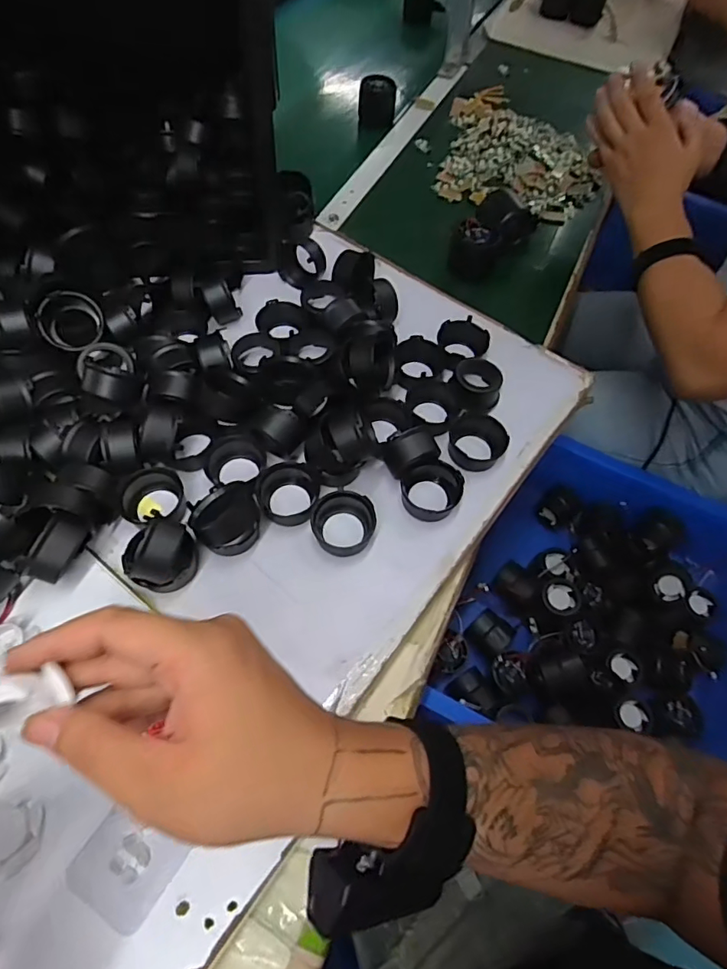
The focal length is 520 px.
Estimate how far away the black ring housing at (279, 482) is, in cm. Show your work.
Opposite edges: (287, 462), (287, 527)
Actual span ≈ 5.7 cm
Span in pixels = 527 − 462 = 65 px
Depth = focal length × actual span ÷ span in pixels = 520 × 5.7 ÷ 65 = 45.6 cm
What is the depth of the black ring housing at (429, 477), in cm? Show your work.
Opposite edges: (400, 490), (463, 490)
Actual span ≈ 5.6 cm
Span in pixels = 463 − 400 = 63 px
Depth = focal length × actual span ÷ span in pixels = 520 × 5.6 ÷ 63 = 46.2 cm
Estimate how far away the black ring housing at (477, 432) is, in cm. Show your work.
Opposite edges: (448, 443), (509, 443)
Actual span ≈ 5.8 cm
Span in pixels = 509 − 448 = 61 px
Depth = focal length × actual span ÷ span in pixels = 520 × 5.8 ÷ 61 = 49.4 cm
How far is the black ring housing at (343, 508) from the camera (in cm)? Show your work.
Opposite edges: (343, 490), (343, 558)
Actual span ≈ 5.8 cm
Span in pixels = 558 − 490 = 68 px
Depth = focal length × actual span ÷ span in pixels = 520 × 5.8 ÷ 68 = 44.4 cm
